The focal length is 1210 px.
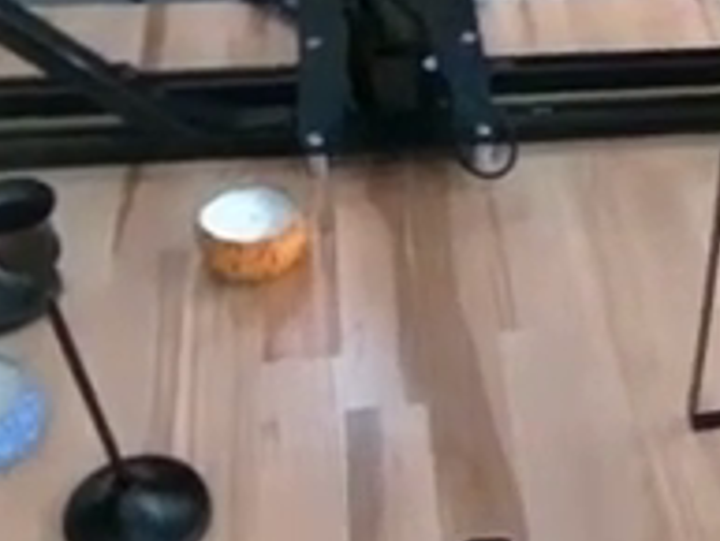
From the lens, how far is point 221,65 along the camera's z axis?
903mm

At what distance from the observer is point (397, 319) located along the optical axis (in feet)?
2.366

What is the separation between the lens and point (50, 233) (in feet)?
1.635

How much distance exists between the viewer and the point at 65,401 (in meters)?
0.695

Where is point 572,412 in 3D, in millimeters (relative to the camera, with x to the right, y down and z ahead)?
(117, 78, 657)

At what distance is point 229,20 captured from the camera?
0.949m

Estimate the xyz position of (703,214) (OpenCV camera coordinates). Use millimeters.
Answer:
(223, -38, 768)

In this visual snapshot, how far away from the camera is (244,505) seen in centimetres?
63.4

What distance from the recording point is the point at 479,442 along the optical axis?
2.133ft

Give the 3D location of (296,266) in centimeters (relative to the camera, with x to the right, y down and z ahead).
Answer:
(-3.3, -0.1, 75.8)

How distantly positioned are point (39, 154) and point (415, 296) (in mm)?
269

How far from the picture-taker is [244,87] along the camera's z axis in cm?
85.6

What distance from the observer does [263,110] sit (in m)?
0.840
